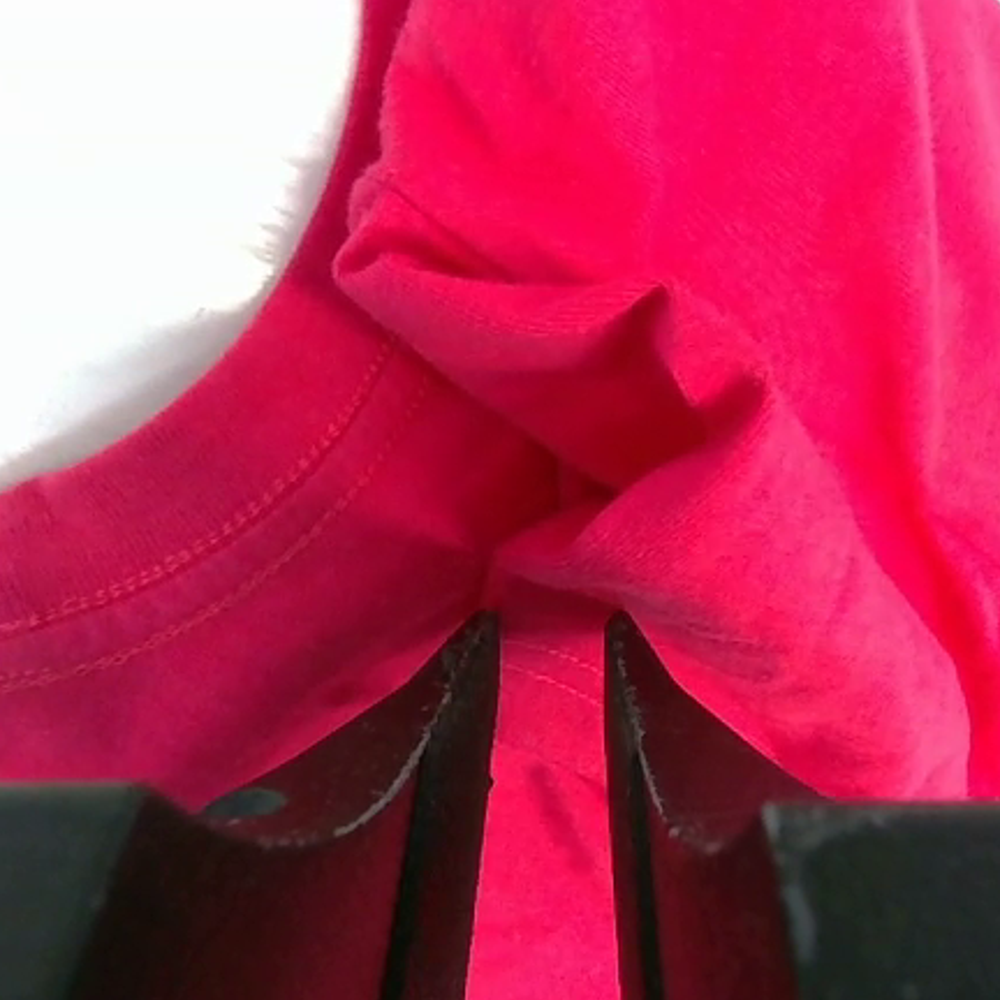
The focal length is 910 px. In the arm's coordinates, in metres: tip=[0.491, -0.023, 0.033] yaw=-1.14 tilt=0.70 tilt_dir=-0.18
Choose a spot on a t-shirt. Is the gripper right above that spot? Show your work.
T-shirt: pixel (809, 309)
Going straight down, the gripper lands at: (521, 654)
Offset right in the picture ≈ 0.042 m
Offset up in the picture ≈ 0.059 m
Picture right, in the arm's axes = (cos(yaw), sin(yaw)) = (cos(-1.14), sin(-1.14)) = (0.418, -0.909)
Picture up, in the arm's axes = (-sin(yaw), cos(yaw)) = (0.909, 0.418)
Move = offset right × picture right + offset up × picture up = 0.042 × (0.418, -0.909) + 0.059 × (0.909, 0.418) = (0.071, -0.014) m
Goal = tip + move = (0.491, -0.023) + (0.071, -0.014) = (0.562, -0.037) m
Distance to move = √(0.071² + (-0.014)²) = 0.072 m
Lined up (within 0.02 m)? 0.072 ≥ 0.02, so no
